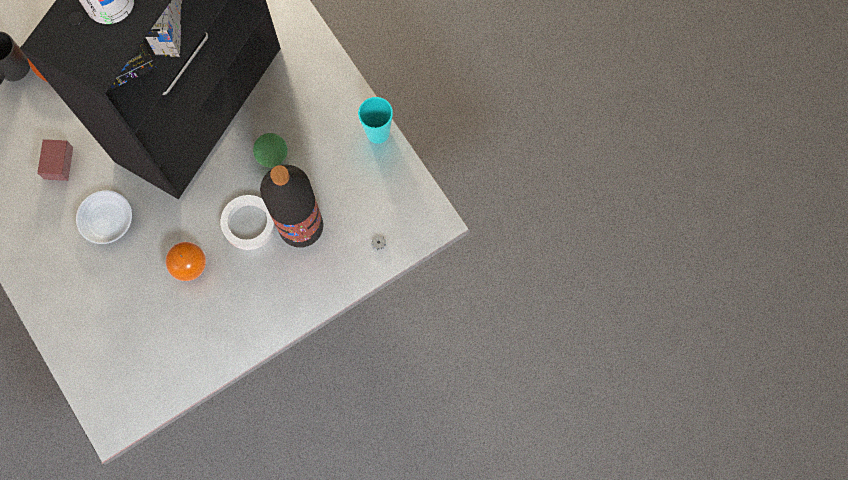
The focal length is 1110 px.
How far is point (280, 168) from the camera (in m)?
1.865
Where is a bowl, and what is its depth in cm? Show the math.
Location: (103, 217)
Edge pixels: (84, 237), (123, 197)
Size in the image = √((123 - 84)² + (237 - 197)²) = 56 px
Physical size ≈ 10.7 cm
Distance = focal length × physical size / size in the image = 1110 × 10.7 / 56 = 212.1 cm
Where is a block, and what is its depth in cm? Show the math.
Location: (55, 160)
Edge pixels: (52, 179), (58, 140)
Size in the image = √((58 - 52)² + (179 - 140)²) = 39 px
Physical size ≈ 7.9 cm
Distance = focal length × physical size / size in the image = 1110 × 7.9 / 39 = 224.8 cm
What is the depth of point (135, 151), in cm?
195.5
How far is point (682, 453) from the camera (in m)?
2.654
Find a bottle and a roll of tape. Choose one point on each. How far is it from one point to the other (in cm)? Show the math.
Bottle: pixel (292, 205), depth ≈ 191.7 cm
Roll of tape: pixel (233, 209), depth ≈ 215.4 cm
Offset across the image ≈ 14.2 cm
Depth offset = 215.4 - 191.7 = 23.7 cm
Total distance = √(offset across the image² + depth offset²) = √(14.2² + 23.7²) = 27.6 cm
